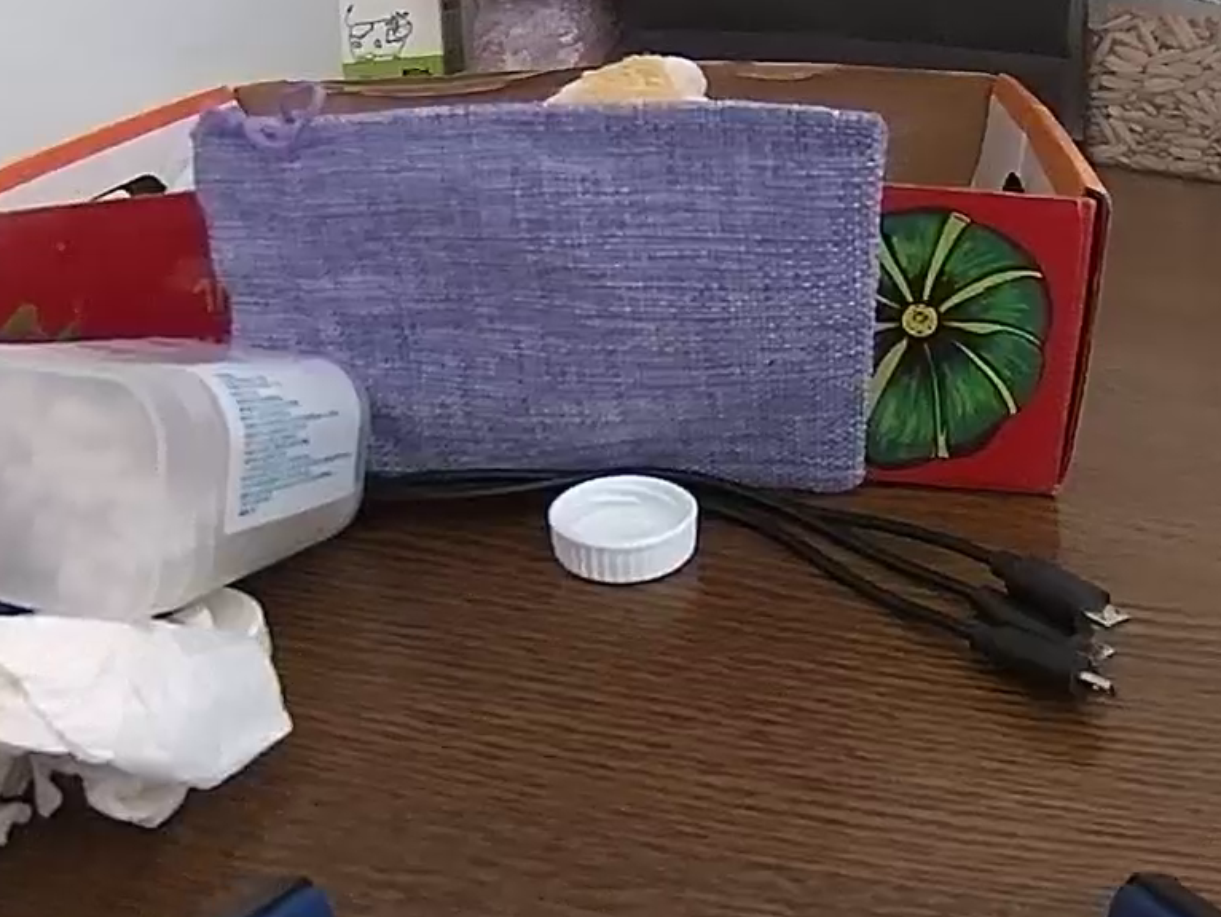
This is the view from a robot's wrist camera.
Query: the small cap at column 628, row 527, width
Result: about 2.9 cm
